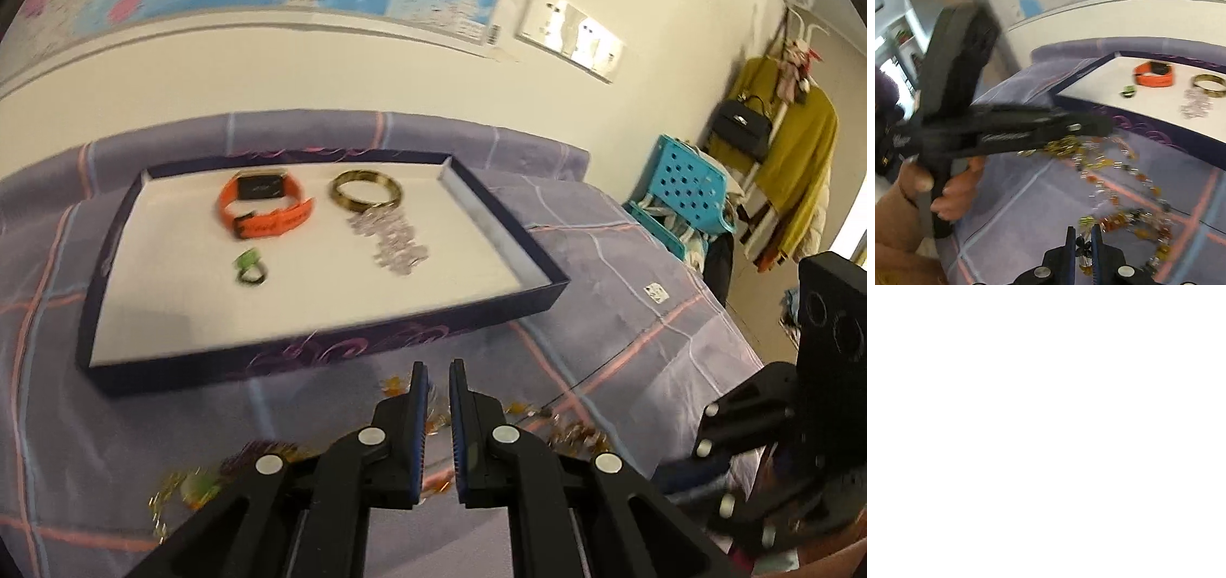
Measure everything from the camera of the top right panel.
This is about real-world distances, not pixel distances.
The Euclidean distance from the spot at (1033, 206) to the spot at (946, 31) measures 7 in.
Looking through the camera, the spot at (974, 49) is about 5 in away.
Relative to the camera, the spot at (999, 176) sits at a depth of 10 in.
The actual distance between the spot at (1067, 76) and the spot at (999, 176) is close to 11 in.
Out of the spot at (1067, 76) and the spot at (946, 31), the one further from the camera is the spot at (1067, 76).
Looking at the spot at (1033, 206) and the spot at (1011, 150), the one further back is the spot at (1033, 206).
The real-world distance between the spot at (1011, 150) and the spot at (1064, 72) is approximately 15 in.
